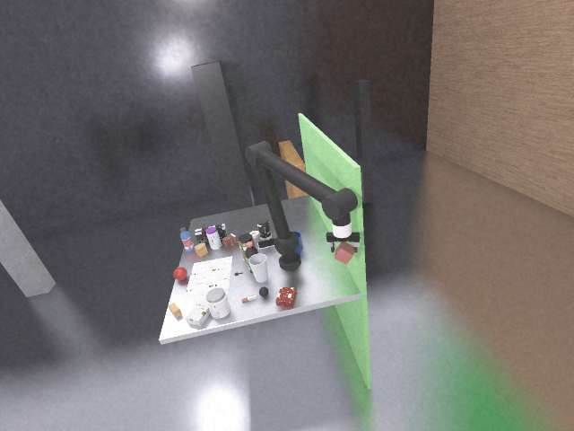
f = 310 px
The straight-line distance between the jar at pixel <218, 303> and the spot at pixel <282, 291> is 27 cm.
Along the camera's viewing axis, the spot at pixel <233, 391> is 169 cm out.
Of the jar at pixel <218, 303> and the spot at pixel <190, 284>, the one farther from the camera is the spot at pixel <190, 284>.
